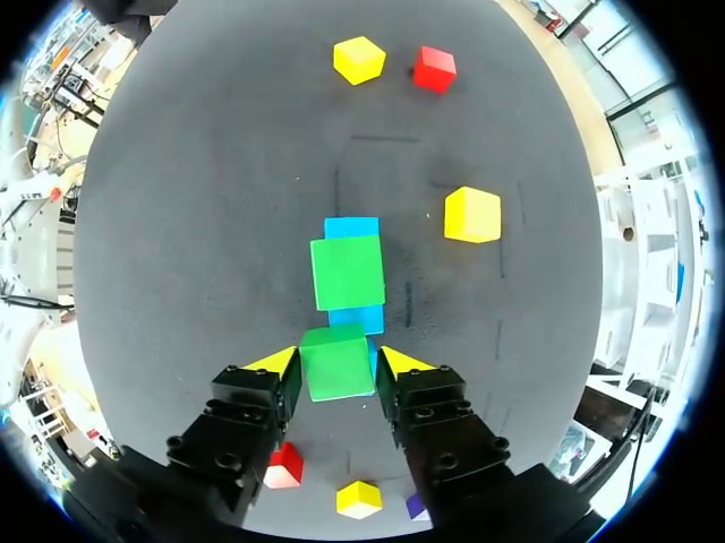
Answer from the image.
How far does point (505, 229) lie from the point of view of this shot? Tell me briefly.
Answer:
About 16.5 centimetres from the camera.
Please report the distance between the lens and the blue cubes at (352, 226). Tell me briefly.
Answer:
12.9 centimetres, roughly.
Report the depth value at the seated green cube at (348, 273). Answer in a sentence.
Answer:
The camera is 9.9 centimetres from the seated green cube at (348, 273).
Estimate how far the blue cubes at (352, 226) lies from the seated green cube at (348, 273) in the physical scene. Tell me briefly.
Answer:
Around 3.8 centimetres, point to point.
